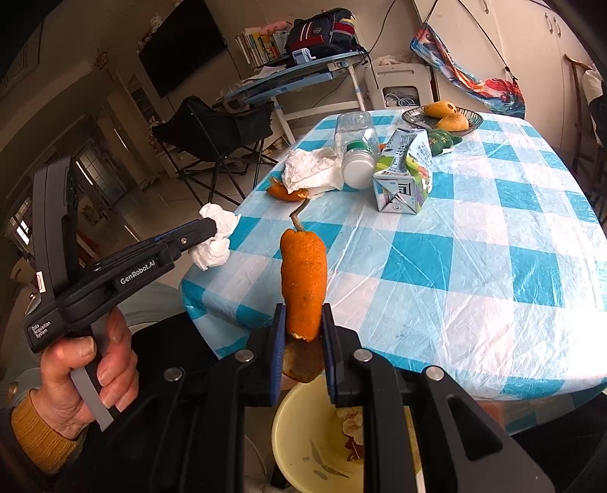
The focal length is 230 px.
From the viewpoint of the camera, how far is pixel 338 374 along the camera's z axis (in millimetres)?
72

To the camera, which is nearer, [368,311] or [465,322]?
[465,322]

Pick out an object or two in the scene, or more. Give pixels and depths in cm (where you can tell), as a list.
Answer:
- dark stem (296, 219)
- yellow bin (315, 436): 33.9 cm

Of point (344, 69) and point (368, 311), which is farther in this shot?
point (344, 69)

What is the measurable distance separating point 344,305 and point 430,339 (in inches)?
2.66

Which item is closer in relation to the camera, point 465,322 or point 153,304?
point 465,322

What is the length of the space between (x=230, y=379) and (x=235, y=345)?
0.243m

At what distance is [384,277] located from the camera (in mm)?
171

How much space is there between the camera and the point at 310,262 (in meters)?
0.127

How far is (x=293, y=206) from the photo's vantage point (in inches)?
10.90

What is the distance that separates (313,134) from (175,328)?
43.8 centimetres

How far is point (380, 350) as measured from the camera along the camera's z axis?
134 millimetres

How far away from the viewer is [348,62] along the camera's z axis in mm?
838

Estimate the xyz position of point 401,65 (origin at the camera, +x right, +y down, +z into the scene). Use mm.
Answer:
(481, -935, 788)

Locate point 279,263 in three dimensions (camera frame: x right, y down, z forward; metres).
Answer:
(-0.023, 0.008, 0.219)

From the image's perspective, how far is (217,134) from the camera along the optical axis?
0.905m

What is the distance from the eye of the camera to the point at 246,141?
1.006 metres

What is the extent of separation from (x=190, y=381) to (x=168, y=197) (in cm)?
249.0
